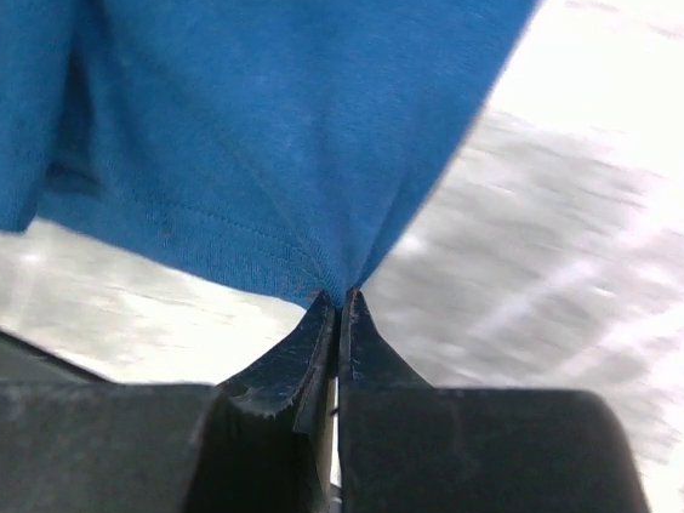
> Distance of the spot at pixel (0, 371) from camera < 9 cm? Reply YES or NO.
NO
> camera to the spot at pixel (419, 127) distance pls
12.6 cm
> From the camera, how far is the spot at pixel (298, 132)?
12.8 cm
> How far away does the spot at pixel (420, 178) sit from the point where this was shot?
13.2 cm
> I need to know: is the spot at pixel (632, 12) nearer the camera than the spot at pixel (648, 301) is? Reply YES or NO.
YES
> Estimate the distance from the camera to the spot at pixel (562, 135).
12.4 cm
